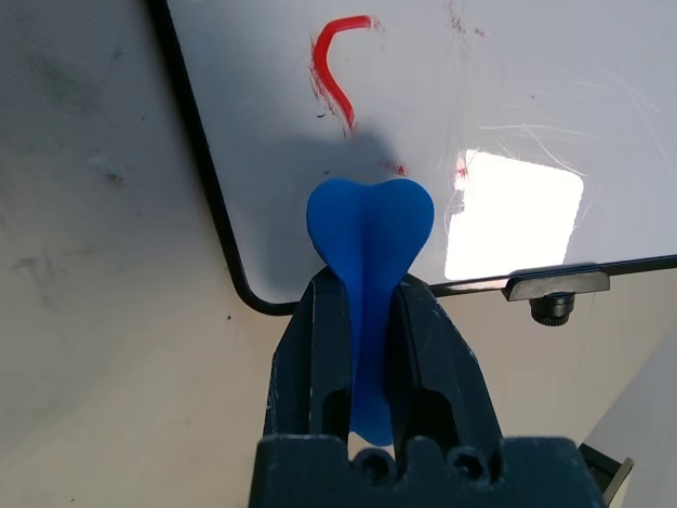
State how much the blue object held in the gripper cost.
The photo can't show what the blue object cost, so I can't tell.
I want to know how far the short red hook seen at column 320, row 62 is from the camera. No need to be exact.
approximately 11cm
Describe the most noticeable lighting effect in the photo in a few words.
Bright glare patch on the board
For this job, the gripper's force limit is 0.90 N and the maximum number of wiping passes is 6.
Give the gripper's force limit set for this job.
The gripper's force limit for this job is 0.90 N.
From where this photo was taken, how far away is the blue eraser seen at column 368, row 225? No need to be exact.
approximately 11cm
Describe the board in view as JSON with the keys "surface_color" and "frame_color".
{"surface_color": "white", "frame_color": "black"}
